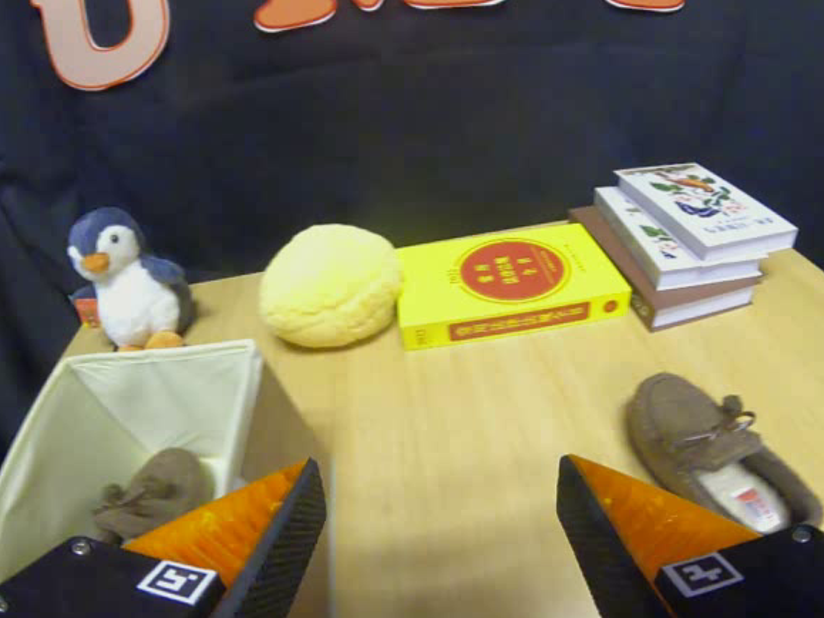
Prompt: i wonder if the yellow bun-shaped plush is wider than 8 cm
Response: Yes.

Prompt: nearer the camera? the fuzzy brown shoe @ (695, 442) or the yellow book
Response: The fuzzy brown shoe.

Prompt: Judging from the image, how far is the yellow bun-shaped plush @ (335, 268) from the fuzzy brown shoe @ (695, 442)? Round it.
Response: 37 cm.

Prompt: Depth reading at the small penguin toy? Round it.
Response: 50 cm.

